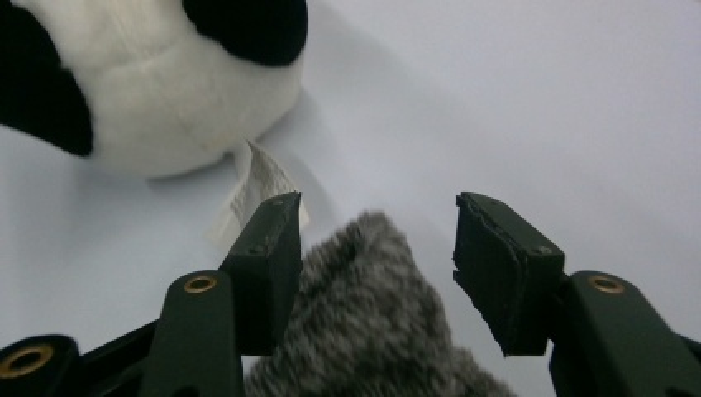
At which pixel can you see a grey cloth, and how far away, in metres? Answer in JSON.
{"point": [364, 330], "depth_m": 0.128}
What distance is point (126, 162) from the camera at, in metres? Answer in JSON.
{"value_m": 0.180}
